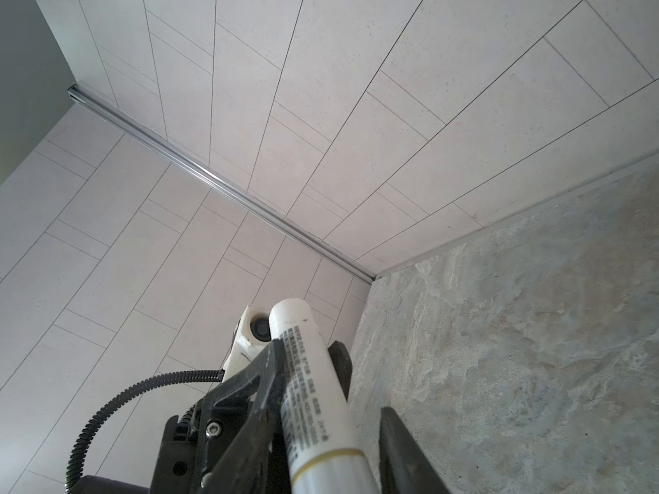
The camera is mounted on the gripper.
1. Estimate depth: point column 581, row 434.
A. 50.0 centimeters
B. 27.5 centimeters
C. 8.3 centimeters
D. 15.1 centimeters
B. 27.5 centimeters
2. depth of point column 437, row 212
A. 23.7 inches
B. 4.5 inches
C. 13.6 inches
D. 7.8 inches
A. 23.7 inches
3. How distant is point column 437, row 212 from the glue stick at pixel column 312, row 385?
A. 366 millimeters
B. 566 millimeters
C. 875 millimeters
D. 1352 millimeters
B. 566 millimeters
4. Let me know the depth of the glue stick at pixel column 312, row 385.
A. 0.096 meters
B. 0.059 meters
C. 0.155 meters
A. 0.096 meters
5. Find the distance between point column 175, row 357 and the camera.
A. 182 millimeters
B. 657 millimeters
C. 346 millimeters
B. 657 millimeters
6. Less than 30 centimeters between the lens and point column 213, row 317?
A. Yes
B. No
B. No
